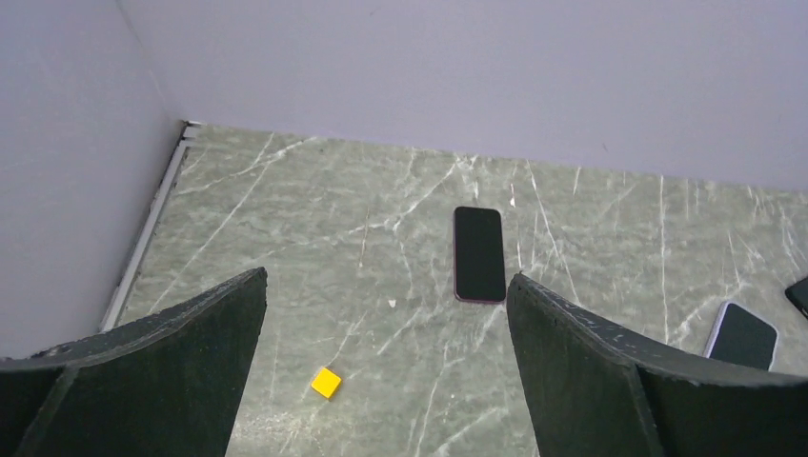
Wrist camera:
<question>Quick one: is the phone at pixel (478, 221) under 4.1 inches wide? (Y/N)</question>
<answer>Y</answer>
